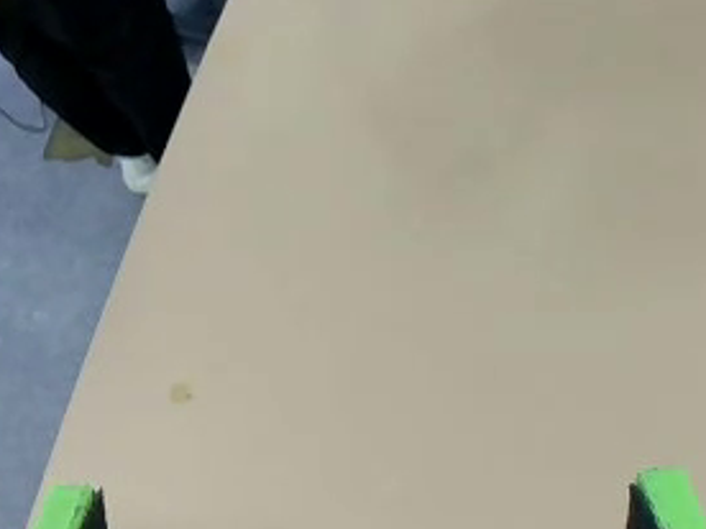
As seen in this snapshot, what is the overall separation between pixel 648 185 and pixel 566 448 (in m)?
0.225

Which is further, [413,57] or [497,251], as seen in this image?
[413,57]

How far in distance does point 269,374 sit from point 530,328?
0.696ft

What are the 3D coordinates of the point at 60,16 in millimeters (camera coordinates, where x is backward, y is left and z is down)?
(-1293, 434, -365)

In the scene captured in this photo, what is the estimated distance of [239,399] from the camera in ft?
2.443

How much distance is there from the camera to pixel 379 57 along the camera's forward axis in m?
0.835

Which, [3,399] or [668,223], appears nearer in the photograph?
[668,223]

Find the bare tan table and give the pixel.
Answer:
[525, 126]

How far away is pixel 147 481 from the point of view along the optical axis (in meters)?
0.737

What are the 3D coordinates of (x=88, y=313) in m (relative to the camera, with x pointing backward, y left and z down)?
(-1.877, 0.551, 0.102)

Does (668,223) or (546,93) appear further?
(546,93)

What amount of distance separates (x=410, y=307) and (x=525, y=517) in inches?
7.49

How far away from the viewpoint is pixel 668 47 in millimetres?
765

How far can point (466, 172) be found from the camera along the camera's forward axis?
769 mm

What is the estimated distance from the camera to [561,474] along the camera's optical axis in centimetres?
65.9

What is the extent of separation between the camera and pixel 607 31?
786 mm

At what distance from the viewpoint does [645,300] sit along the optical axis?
2.265ft

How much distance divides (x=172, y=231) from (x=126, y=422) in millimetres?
177
